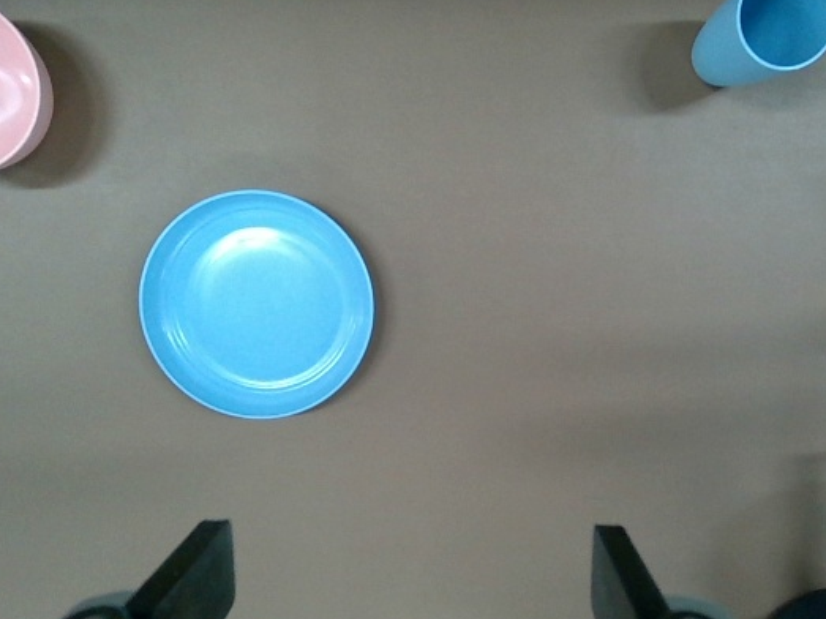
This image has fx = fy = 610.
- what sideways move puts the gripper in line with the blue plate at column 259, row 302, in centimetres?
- Estimate: 16.1 cm to the left.
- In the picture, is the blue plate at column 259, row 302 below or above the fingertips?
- In the picture, the blue plate at column 259, row 302 is above the fingertips.
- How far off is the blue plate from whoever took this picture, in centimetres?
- I'd estimate 53.9 cm.
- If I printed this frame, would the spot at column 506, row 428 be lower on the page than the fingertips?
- No.
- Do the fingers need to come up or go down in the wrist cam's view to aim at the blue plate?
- It's up.
